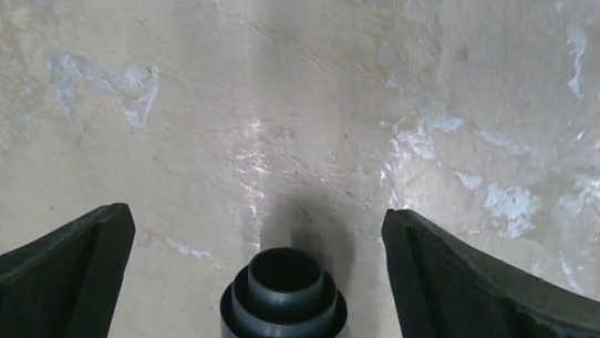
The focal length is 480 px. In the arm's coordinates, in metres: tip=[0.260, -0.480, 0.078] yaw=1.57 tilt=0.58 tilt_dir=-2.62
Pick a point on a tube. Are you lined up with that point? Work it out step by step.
Tube: pixel (283, 311)
Spot straight below the gripper: (307, 148)
Gap right in the picture: about 0.004 m
Gap up in the picture: about -0.050 m
Picture right, in the arm's axes = (cos(yaw), sin(yaw)) = (cos(1.57), sin(1.57)) = (0.001, 1.000)
Picture up, in the arm's axes = (-sin(yaw), cos(yaw)) = (-1.000, 0.001)
Move = gap right * picture right + gap up * picture up = 0.004 * (0.001, 1.000) + (-0.050) * (-1.000, 0.001) = (0.050, 0.004) m
Goal = tip + move = (0.260, -0.480) + (0.050, 0.004) = (0.310, -0.476) m
Length of the move = sqrt(0.050^2 + 0.004^2) = 0.050 m
Lined up (within 0.02 m)? 0.050 >= 0.02, so no
